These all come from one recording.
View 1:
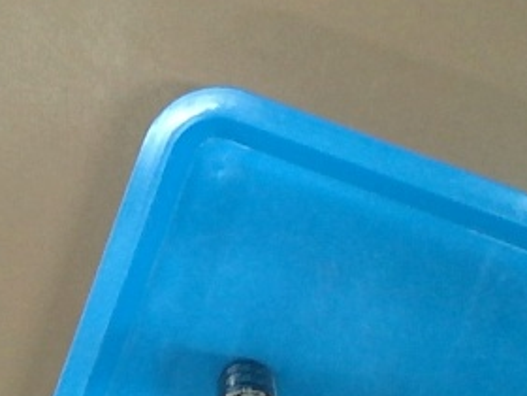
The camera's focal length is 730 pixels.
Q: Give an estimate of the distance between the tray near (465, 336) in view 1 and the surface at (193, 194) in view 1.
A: 15.5 cm
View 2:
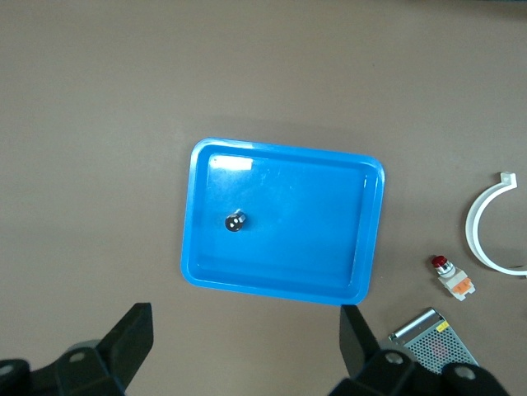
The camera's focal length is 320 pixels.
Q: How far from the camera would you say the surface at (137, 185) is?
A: 58.9 cm
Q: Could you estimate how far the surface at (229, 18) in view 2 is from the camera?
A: 56.0 cm
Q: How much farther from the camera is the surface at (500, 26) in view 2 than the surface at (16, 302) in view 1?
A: 17.3 cm
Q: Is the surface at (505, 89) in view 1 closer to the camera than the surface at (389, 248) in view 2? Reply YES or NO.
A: YES
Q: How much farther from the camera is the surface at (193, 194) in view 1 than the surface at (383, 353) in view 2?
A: 25.9 cm
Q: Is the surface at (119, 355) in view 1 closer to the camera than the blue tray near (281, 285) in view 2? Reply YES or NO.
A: YES
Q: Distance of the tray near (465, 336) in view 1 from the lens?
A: 38.0 cm
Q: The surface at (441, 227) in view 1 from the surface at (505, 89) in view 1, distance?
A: 7.3 cm
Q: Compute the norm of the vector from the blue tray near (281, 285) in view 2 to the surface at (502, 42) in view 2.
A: 56.8 cm
